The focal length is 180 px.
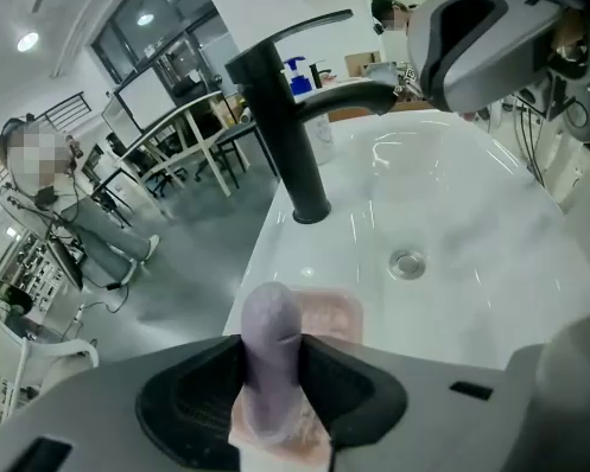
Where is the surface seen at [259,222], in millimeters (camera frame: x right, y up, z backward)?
(-216, 85, -1073)

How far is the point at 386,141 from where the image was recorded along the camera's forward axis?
32.1cm

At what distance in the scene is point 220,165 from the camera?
1877 millimetres

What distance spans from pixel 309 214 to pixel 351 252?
0.06 m

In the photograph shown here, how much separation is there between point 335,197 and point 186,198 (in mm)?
1923

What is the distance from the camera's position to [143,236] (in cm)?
151.1

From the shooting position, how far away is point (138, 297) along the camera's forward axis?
0.92 metres

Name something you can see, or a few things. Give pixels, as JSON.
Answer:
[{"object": "pink soap dish", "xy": [342, 313]}]

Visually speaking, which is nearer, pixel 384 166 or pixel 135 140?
pixel 384 166

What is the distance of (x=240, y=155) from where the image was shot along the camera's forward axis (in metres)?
1.60

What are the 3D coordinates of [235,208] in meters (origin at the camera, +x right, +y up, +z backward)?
(-0.430, 0.209, -1.255)

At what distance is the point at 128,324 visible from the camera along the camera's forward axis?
77.9 cm

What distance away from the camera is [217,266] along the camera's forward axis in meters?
0.92

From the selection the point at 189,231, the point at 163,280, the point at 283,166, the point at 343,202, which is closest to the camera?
the point at 283,166

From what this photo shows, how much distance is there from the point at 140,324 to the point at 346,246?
4.084 feet

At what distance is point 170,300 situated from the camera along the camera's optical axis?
0.84 m

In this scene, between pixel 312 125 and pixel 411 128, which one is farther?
pixel 411 128

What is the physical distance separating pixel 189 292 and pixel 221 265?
0.786 ft
